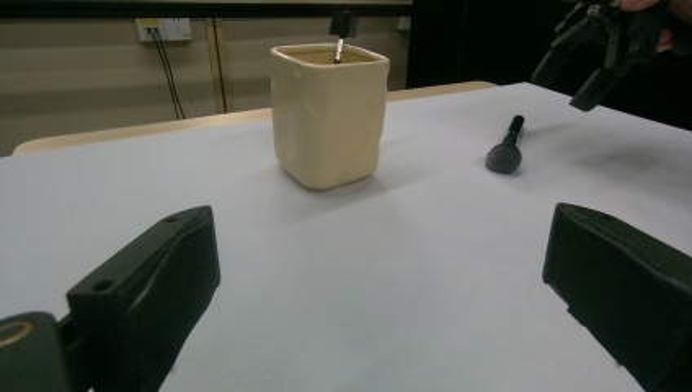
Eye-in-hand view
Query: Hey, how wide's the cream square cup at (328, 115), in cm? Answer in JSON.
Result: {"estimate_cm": 9.6}
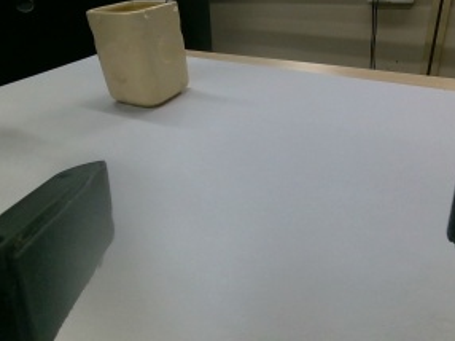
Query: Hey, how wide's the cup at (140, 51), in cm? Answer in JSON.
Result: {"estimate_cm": 9.8}
